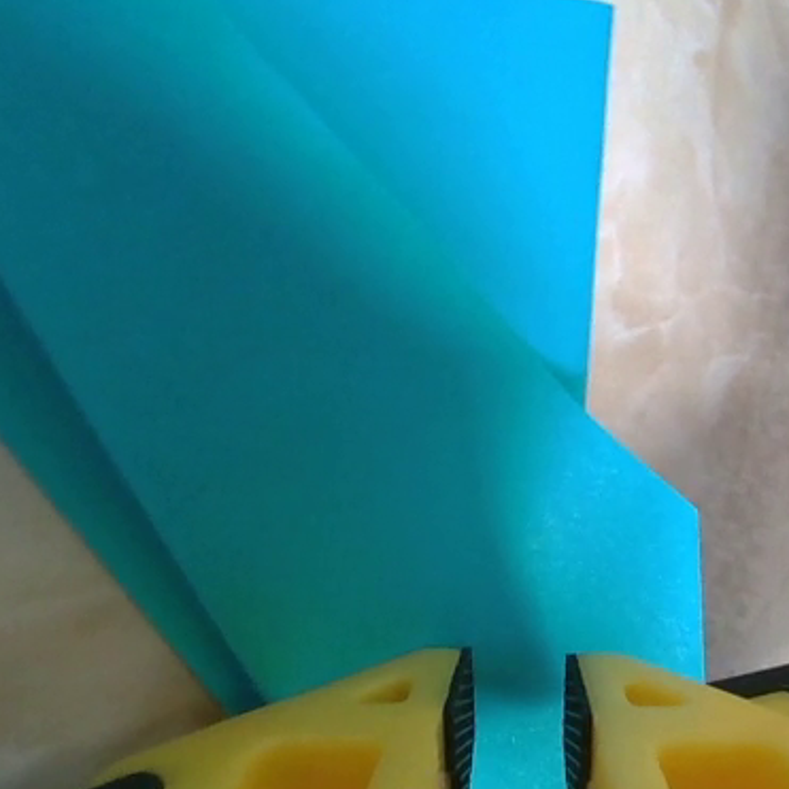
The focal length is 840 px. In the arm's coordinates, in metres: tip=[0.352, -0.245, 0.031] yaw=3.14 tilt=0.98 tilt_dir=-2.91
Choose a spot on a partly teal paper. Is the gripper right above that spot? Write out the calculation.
Partly teal paper: pixel (368, 475)
Spot straight below the gripper: (498, 681)
Gap right in the image ≈ -0.013 m
Gap up in the image ≈ 0.028 m
Image right, in the arm's axes = (cos(yaw), sin(yaw)) = (cos(3.14), sin(3.14)) = (-1.000, 0.002)
Image up, in the arm's axes = (-sin(yaw), cos(yaw)) = (-0.002, -1.000)
Move = gap right · image right + gap up · image up = -0.013 · (-1.000, 0.002) + 0.028 · (-0.002, -1.000) = (0.013, -0.028) m
Goal = tip + move = (0.352, -0.245) + (0.013, -0.028) = (0.365, -0.273) m
Distance to move = √(0.013² + (-0.028)²) = 0.031 m
Lined up (within 0.02 m)? 0.031 ≥ 0.02, so no
